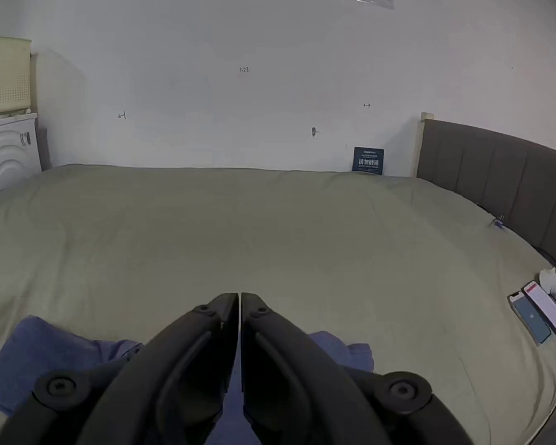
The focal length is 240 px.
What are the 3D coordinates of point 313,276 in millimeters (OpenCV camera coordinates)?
(62, 93, 400)

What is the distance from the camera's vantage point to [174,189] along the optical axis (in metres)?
0.72

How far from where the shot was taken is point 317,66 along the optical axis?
91.0 centimetres

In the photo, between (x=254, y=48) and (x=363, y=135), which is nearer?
(x=254, y=48)

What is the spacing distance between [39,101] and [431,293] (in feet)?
6.33

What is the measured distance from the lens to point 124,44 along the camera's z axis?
2.420 feet

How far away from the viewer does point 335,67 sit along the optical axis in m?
0.92

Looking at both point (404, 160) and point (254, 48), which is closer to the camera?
point (254, 48)

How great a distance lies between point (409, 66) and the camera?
36.45 inches

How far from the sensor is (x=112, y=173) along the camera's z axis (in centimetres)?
83.8

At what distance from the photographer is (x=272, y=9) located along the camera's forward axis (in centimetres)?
76.3

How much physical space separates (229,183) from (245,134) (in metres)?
0.34

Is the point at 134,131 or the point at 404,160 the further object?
the point at 404,160

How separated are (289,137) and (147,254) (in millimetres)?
856

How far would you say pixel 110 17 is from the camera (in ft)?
2.11

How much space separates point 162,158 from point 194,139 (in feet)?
0.63

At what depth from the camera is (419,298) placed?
35.4cm

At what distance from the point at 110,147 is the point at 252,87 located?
0.81 m

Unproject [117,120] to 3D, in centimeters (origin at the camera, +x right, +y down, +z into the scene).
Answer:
(-80.2, -50.1, 91.1)

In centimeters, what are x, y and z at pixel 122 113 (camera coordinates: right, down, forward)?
(-76.6, -53.3, 89.9)

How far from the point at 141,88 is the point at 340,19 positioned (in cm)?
102.6
